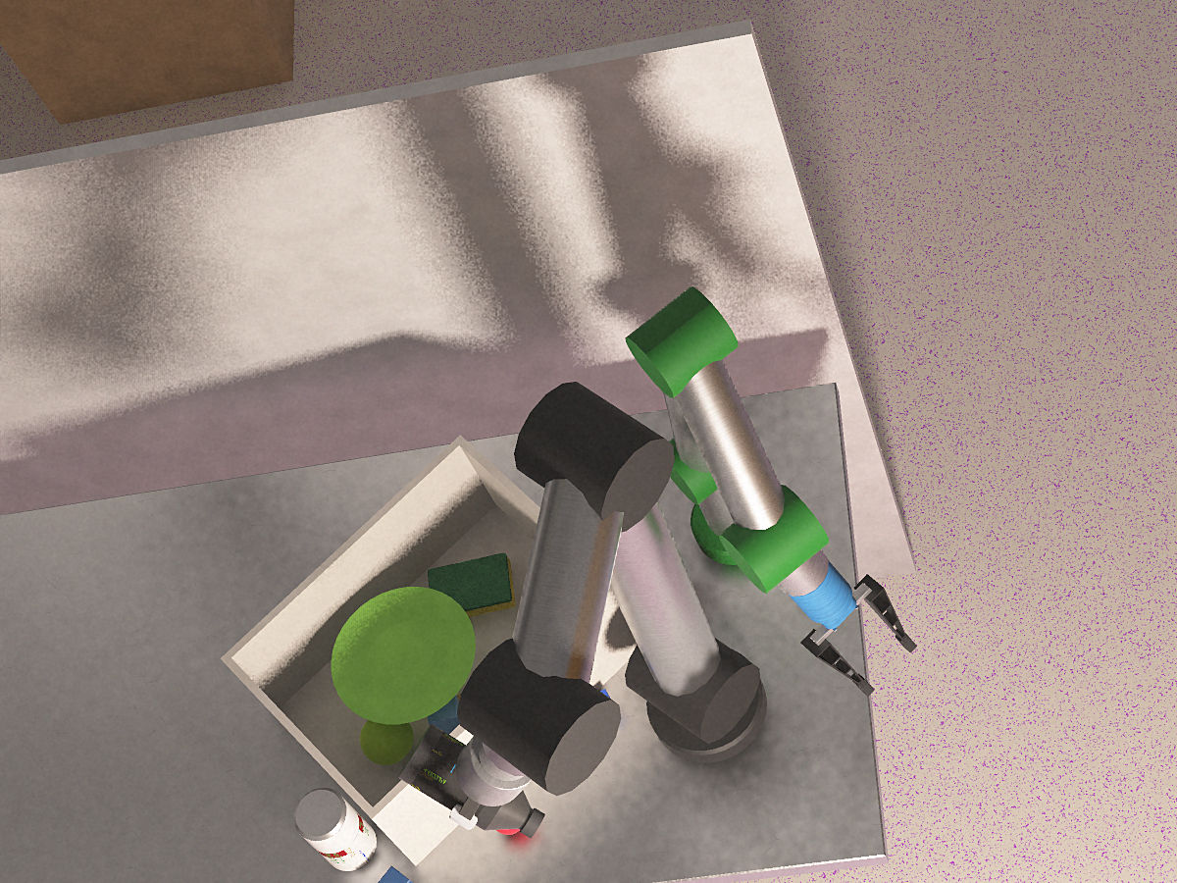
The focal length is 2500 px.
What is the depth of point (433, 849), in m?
3.024
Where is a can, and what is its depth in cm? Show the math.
Position in the image: (334, 829)
Opposite edges: (315, 849), (354, 810)
Apparent span = sqrt((354 - 315)**2 + (849 - 810)**2) = 55 px
True span ~ 6.4 cm
Depth = focal length * true span / apparent span = 2500 * 6.4 / 55 = 290.9 cm
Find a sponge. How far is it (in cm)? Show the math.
Position in the image: (477, 584)
Opposite edges: (445, 594), (512, 579)
Apparent span = sqrt((512 - 445)**2 + (594 - 579)**2) = 69 px
True span ~ 8.8 cm
Depth = focal length * true span / apparent span = 2500 * 8.8 / 69 = 318.8 cm
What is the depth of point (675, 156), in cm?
292.9
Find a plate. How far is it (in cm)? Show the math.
Position in the image: (403, 655)
Opposite edges: (332, 655), (474, 655)
Apparent span = 474 - 332 = 142 px
True span ~ 18.2 cm
Depth = focal length * true span / apparent span = 2500 * 18.2 / 142 = 320.4 cm
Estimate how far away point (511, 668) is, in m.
2.401
